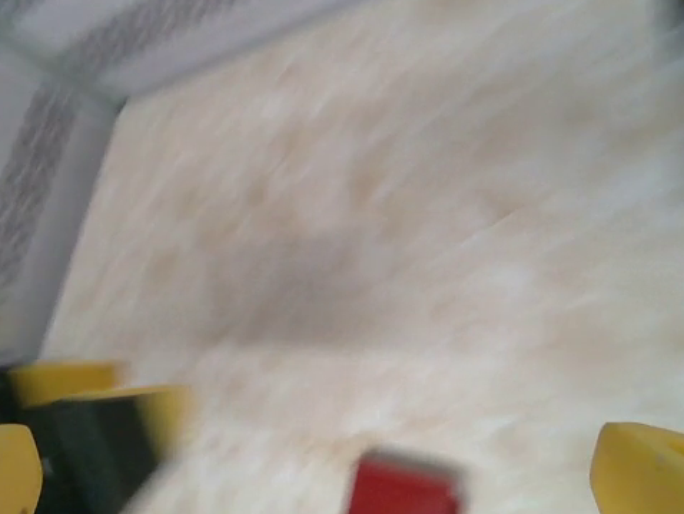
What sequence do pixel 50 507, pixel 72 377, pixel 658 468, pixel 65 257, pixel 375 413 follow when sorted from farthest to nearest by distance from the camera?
pixel 65 257
pixel 375 413
pixel 72 377
pixel 50 507
pixel 658 468

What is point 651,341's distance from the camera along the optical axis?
314mm

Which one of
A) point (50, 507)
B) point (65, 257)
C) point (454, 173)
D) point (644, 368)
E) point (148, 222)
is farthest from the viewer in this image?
point (65, 257)

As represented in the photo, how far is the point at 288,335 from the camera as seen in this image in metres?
0.470

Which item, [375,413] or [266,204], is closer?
[375,413]

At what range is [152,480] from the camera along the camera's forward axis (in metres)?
0.257

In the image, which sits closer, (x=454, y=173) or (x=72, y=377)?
(x=72, y=377)

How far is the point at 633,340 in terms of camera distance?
0.320 meters

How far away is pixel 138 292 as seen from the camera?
0.627 meters

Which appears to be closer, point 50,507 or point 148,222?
point 50,507

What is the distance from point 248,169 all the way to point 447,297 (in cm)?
28.2

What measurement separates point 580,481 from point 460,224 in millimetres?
181

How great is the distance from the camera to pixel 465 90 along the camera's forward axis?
17.75 inches

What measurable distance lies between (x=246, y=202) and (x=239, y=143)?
0.083m

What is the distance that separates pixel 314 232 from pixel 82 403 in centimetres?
28.4

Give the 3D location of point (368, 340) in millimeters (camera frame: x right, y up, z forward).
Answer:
(19, -61, 423)

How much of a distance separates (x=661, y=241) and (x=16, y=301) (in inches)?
30.02

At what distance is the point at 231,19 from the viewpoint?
674 millimetres

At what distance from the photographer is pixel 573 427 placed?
0.322 m

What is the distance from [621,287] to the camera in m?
0.333

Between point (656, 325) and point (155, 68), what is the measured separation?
0.710 m

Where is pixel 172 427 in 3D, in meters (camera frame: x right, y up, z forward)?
(-0.082, -0.082, 0.270)

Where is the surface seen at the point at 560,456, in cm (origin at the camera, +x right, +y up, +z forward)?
(12.1, -11.0, 32.1)
